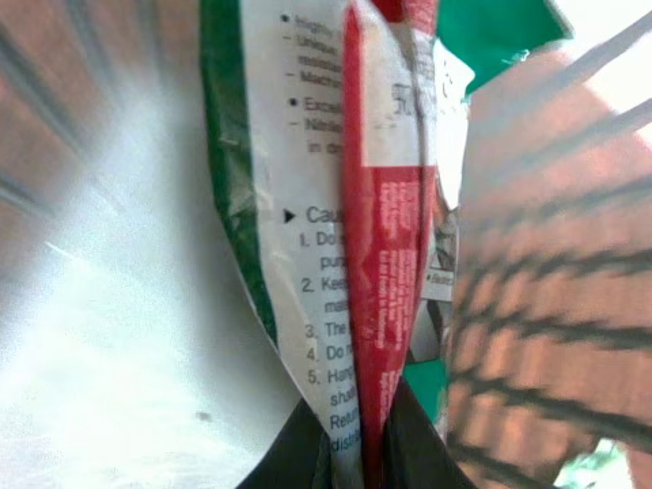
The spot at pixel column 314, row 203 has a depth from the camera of 78 millimetres.
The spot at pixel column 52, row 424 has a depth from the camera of 246 millimetres.
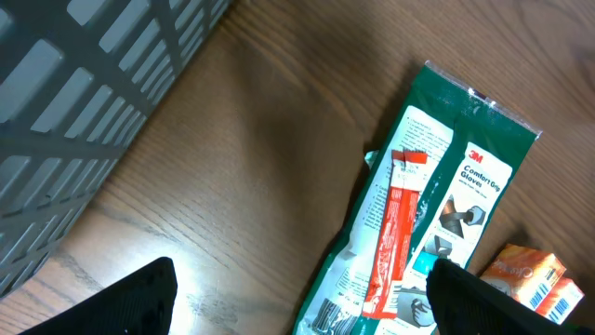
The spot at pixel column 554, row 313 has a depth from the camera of 283 millimetres.
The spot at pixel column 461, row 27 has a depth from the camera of 336 millimetres.
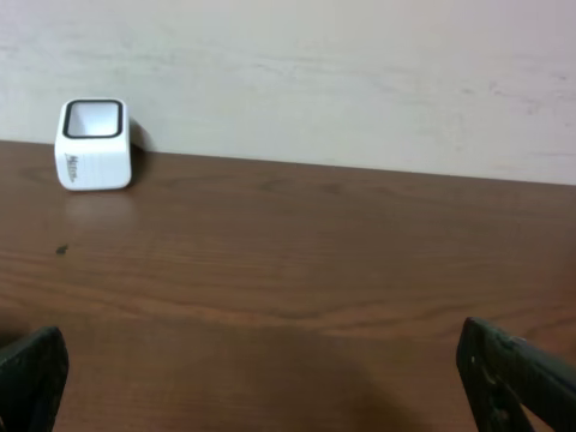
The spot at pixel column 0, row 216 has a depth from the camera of 405 millimetres.
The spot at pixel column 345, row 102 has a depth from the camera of 561 millimetres.
